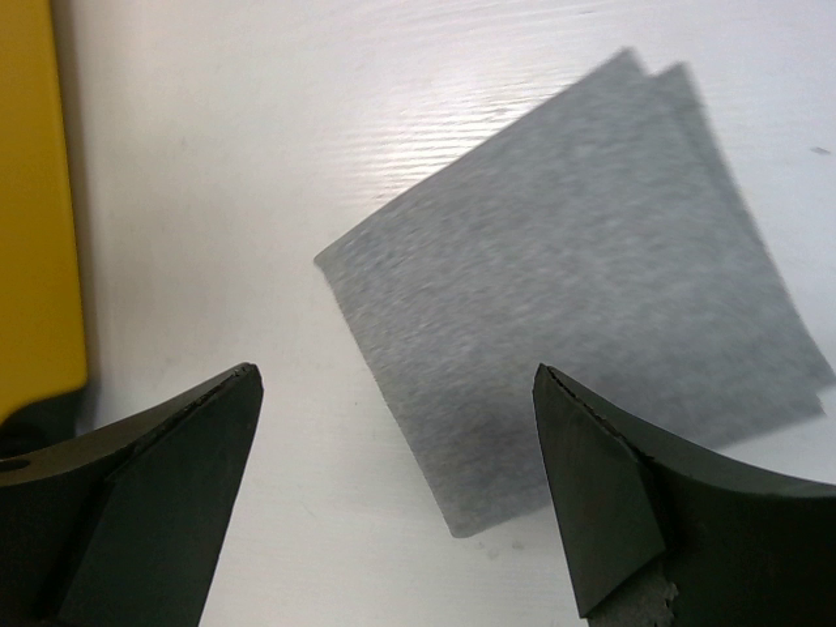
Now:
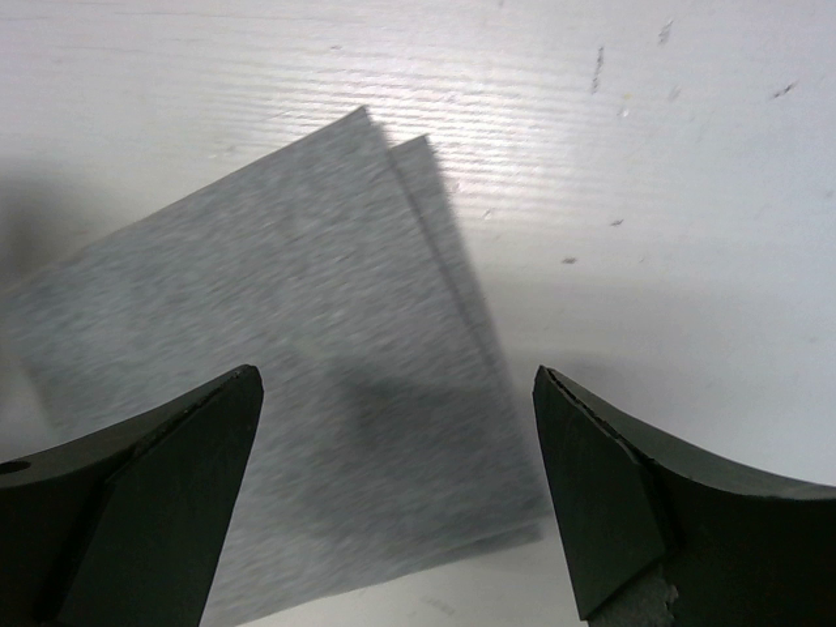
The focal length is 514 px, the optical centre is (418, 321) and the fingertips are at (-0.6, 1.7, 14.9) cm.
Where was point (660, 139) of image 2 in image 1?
out of view
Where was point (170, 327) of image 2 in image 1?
[471, 251]
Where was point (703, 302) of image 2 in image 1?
out of view
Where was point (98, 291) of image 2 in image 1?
[411, 230]
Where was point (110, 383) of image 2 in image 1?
[417, 307]
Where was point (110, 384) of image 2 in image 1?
[417, 308]
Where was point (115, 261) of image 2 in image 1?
[428, 201]
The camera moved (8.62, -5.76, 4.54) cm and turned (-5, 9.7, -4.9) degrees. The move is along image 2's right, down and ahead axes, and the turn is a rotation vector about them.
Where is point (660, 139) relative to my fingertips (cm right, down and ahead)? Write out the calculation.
In image 1: out of view, so can't triangulate
Depth ≈ 18.3 cm
Right of the camera = (x − centre x) × depth / focal length = (660 − 418) × 18.3 / 514 = 8.6 cm
Down from the camera = (y − centre y) × depth / focal length = (139 − 321) × 18.3 / 514 = -6.5 cm
Offset = (right, down, depth) − fingertips = (8.6, -6.5, 18.3) − (-0.6, 1.7, 14.9) = (9.2, -8.2, 3.4) cm
Between the fingers? no
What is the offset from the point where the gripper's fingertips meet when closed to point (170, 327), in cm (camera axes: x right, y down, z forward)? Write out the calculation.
In image 1: (471, 251)
Lens distortion: small
Corrected for the turn = (471, 251) rotated by (5, -9.7, 4.9) degrees = (392, 206)
Disparity in x = 392 − 170 = 222 px
Pixels from centre = 392 − 418 = -26 px
Depth = (focal length × move right − pixels from centre × move ahead) / disparity = (514 × 8.62 − (-26) × 4.54) / 222 = (4430.68 − (-118.04)) / 222 = 4548.72 / 222 = 20.5 cm
Right of the camera = (x − centre x) × depth / focal length = (170 − 418) × 20.5 / 514 = -9.9 cm
Down from the camera = (y − centre y) × depth / focal length = (327 − 321) × 20.5 / 514 = 0.2 cm
Offset = (right, down, depth) − fingertips = (-9.9, 0.2, 20.5) − (-0.6, 1.7, 14.9) = (-9.3, -1.5, 5.6) cm
Between the fingers? no
